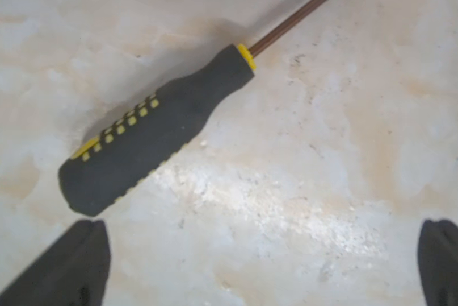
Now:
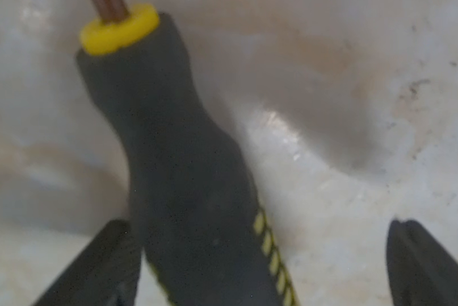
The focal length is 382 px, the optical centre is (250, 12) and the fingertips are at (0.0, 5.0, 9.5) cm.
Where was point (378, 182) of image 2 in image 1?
[292, 120]
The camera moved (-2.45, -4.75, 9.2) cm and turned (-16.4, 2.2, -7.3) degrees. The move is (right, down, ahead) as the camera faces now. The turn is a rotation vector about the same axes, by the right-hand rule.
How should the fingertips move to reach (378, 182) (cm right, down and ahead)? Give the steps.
Match in image 1: (292, 120)
Lens distortion: small
Without the rotation = (292, 120) rotated by (16.4, -2.2, 7.3) degrees = (269, 11)
Parallax in y = 11 - 182 = -171 px
Pixels from centre = 11 - 12 = -1 px
Depth = (focal length * move down - pixels from centre * move ahead) / parallax = (382 * (-4.75) - (-1) * 9.2) / (-171) = (-1814.5 - (-9.2)) / (-171) = -1805.3 / (-171) = 10.6 cm
Right of the camera ≈ 3.5 cm
Down from the camera ≈ 4.3 cm
From the fingertips = (right, down, depth) - fingertips = (3.5, 4.3, 10.6) - (0.0, 5.0, 9.5) = (3.5, -0.7, 1.1) cm
Would closing now pinch that exact spot? maybe
